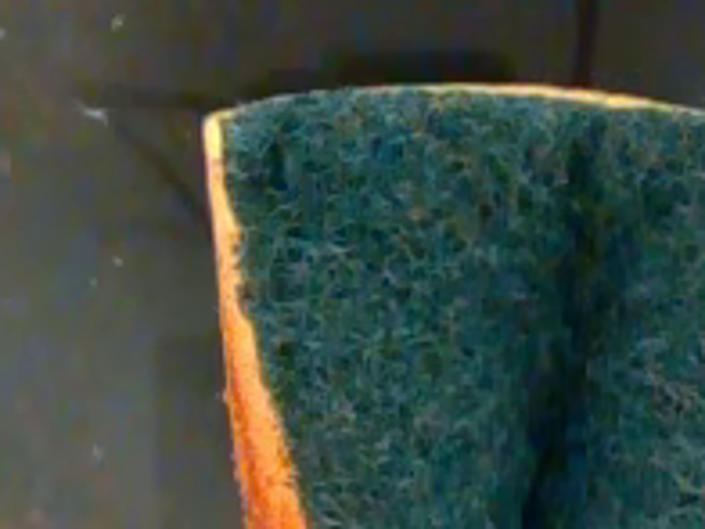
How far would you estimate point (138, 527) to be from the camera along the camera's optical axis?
0.142 m

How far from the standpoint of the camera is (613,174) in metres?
0.108

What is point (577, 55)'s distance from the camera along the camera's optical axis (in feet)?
0.441

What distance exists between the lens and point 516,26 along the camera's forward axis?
0.134 meters

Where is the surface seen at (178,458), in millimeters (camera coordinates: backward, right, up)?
(-141, -20, -23)

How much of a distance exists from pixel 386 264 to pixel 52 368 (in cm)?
5.4

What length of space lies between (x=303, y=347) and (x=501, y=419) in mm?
18

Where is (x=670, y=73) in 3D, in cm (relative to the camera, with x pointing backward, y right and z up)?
(-13.4, 3.7, 2.2)

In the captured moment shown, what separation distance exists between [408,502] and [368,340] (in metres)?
0.015

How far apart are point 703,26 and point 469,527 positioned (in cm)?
7.0

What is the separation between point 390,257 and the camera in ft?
0.340

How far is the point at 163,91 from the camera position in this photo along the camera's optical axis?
0.136 metres

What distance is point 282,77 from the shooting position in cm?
13.6

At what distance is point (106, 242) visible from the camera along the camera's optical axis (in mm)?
138

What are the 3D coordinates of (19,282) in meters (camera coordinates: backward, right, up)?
(-0.139, -0.037, -0.002)

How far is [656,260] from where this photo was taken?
0.339 ft
